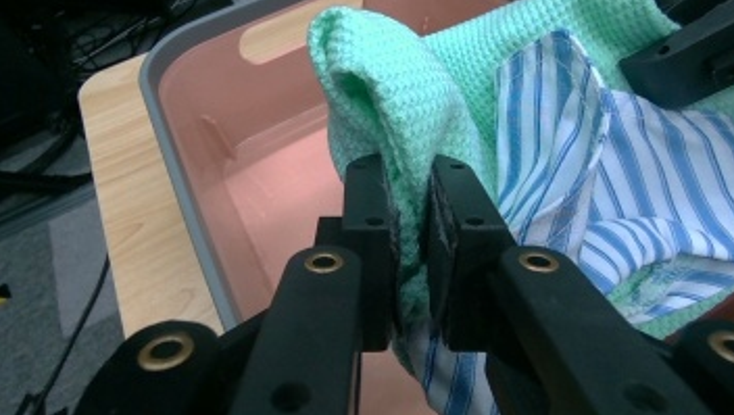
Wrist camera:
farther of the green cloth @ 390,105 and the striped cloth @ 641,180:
The striped cloth.
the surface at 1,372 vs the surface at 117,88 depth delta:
54 cm.
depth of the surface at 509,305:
7 cm.
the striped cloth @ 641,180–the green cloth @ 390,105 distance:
8 cm.
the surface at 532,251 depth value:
8 cm.
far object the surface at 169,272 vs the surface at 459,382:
The surface at 169,272.
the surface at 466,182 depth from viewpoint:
9 cm.
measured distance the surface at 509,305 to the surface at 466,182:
3 cm.
